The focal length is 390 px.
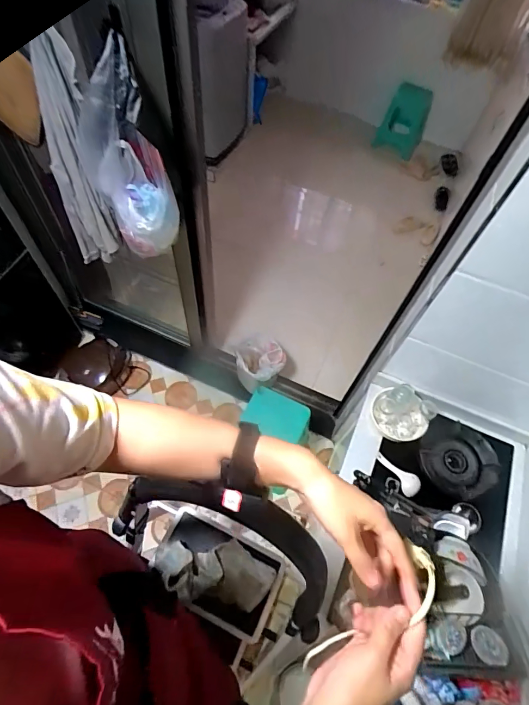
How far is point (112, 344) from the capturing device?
2.031m

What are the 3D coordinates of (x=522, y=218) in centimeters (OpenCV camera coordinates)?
(50.8, -26.5, 76.0)

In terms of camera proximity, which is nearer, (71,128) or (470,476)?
(71,128)

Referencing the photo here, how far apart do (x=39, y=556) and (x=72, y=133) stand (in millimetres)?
1214

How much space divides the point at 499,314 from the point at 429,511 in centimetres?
62.6

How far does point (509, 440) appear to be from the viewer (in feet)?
4.329

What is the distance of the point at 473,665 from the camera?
808mm

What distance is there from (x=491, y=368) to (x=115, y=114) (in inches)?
49.53

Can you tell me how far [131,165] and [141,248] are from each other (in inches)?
9.74

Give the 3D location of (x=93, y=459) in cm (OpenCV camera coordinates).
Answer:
(-15.3, 9.6, 34.5)

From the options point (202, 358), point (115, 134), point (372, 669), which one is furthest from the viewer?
point (202, 358)

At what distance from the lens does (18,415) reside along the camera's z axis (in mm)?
283

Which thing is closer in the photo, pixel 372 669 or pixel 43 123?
pixel 372 669

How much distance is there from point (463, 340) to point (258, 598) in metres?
0.860

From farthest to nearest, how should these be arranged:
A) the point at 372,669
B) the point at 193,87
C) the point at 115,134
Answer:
the point at 115,134, the point at 193,87, the point at 372,669

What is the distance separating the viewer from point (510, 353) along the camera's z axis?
3.502ft

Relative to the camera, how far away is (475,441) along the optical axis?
4.205ft

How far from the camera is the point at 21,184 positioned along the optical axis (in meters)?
1.577

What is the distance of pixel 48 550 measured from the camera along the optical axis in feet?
0.926

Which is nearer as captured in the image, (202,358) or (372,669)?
(372,669)

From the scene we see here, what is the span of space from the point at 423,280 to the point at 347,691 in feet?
3.279

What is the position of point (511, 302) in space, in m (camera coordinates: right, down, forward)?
(0.602, -0.123, 0.941)

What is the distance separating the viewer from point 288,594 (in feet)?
2.740
